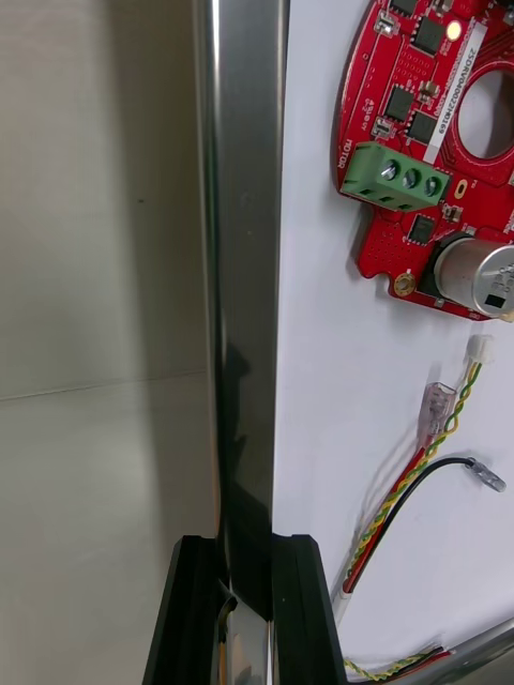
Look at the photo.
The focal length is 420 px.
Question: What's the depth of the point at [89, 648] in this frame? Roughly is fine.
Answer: 0.14 metres.

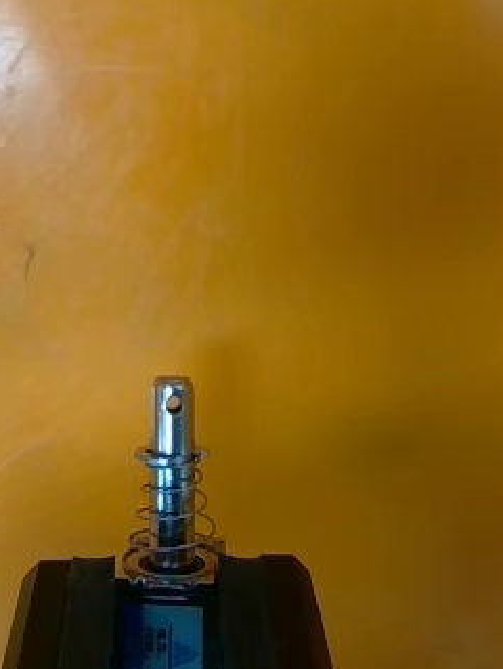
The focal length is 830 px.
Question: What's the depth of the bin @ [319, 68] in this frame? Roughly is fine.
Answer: 0.12 metres.

